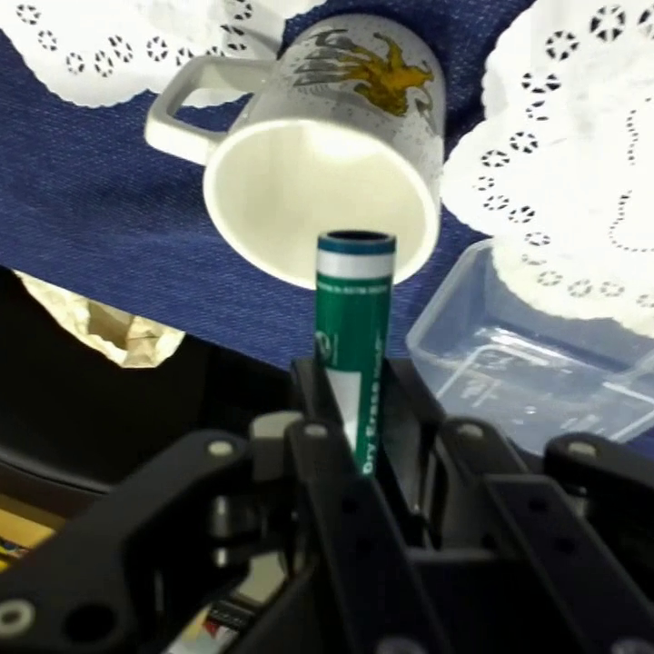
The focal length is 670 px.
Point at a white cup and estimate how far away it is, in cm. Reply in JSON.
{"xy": [330, 159], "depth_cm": 32.4}
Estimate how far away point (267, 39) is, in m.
0.305
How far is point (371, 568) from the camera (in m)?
0.084
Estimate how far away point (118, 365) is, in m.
0.874
